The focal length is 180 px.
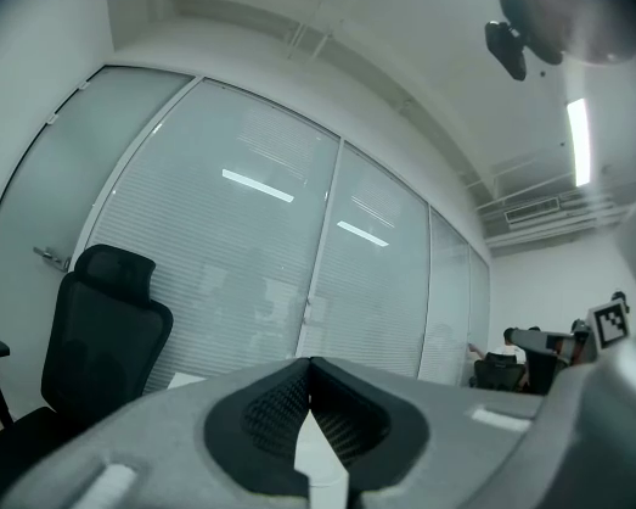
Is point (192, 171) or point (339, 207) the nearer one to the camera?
point (192, 171)

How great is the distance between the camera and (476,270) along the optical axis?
216.3 cm

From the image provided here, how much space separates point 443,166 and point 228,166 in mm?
2787

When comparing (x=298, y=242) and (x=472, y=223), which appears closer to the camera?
(x=298, y=242)

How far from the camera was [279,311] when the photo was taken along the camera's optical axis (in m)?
0.82

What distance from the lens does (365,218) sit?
1.21 meters

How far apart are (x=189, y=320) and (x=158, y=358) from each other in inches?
8.42

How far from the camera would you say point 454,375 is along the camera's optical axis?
58.81 inches

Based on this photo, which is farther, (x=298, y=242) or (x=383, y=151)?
(x=383, y=151)

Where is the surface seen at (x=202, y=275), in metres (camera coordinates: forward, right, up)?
(0.696, -0.490, -0.084)

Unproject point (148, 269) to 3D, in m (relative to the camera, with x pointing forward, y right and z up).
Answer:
(0.496, -0.584, -0.040)

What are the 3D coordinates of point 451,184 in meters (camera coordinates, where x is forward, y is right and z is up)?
(2.265, 1.915, 1.038)

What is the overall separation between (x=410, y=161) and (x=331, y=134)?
100.9 centimetres

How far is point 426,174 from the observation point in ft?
6.14

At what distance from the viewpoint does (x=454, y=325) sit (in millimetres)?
1589

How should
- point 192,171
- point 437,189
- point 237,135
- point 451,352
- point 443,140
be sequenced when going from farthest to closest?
point 443,140, point 437,189, point 451,352, point 237,135, point 192,171

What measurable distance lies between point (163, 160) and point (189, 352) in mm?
905

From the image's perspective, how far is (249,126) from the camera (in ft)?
3.12

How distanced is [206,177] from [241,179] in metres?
0.17

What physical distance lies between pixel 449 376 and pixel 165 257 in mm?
2504

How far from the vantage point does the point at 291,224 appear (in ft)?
3.10

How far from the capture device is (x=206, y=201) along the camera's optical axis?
763mm

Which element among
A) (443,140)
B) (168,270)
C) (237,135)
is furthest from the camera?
(443,140)
